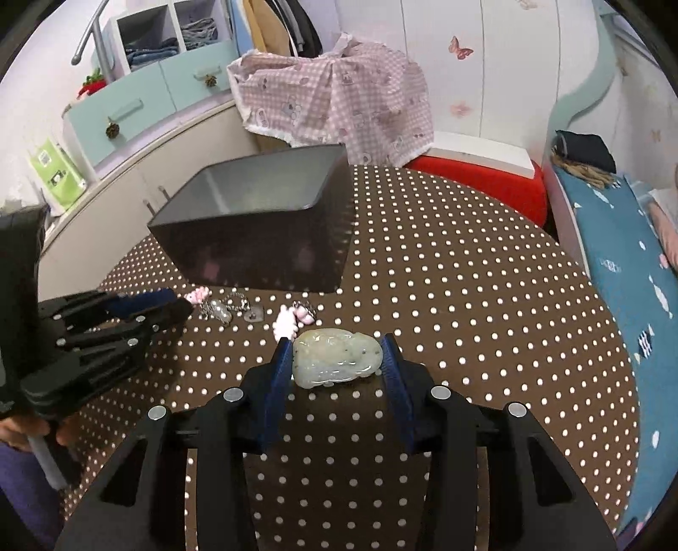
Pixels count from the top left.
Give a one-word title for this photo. Grasping
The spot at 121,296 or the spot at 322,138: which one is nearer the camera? The nearer one is the spot at 121,296.
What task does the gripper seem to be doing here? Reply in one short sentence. It seems to be picking up or placing a small carved object at the table.
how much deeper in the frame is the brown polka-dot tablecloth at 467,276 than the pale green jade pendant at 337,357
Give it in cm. Approximately 5.0 cm.
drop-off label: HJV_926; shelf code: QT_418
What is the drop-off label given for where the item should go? HJV_926
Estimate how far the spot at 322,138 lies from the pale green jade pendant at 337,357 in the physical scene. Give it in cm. It comes to 76.8 cm.
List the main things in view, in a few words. gripper, carved pale piece, trinkets, dark box, table, bed, cabinets
